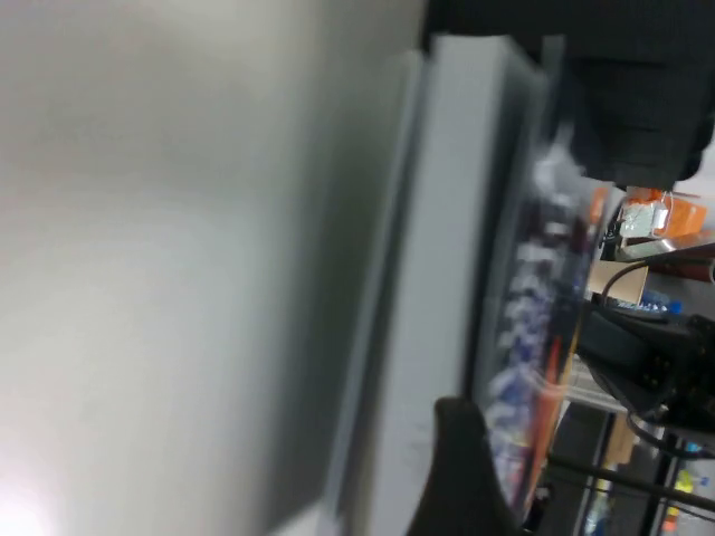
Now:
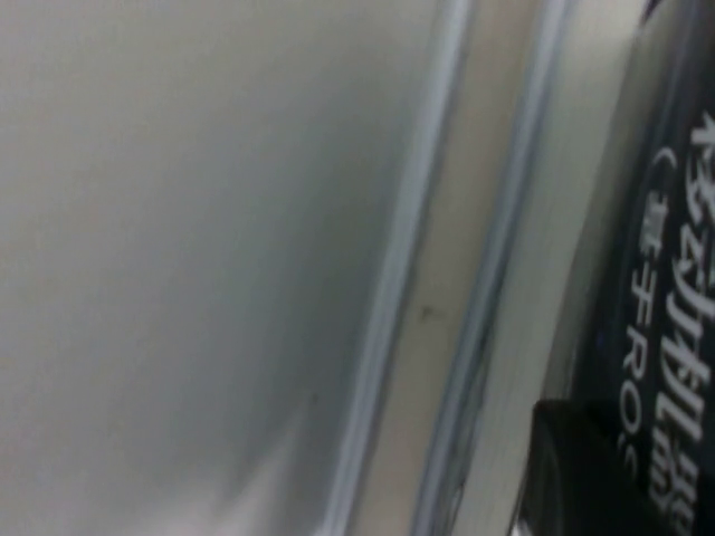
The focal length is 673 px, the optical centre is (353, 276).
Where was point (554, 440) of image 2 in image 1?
on the gripper
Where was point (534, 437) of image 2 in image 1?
on the gripper
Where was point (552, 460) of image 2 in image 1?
on the gripper
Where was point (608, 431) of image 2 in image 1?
on the gripper
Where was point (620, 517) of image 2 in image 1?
on the gripper
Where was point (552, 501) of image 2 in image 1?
on the gripper
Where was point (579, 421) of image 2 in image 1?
on the gripper
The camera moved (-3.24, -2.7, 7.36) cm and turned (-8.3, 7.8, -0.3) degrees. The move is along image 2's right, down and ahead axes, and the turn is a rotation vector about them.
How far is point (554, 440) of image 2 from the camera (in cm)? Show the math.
Match in image 1: it moves with the camera, so can't triangulate
Depth ≈ 9.6 cm
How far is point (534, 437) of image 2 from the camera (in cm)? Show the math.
Match in image 1: it moves with the camera, so can't triangulate
Depth ≈ 11.0 cm
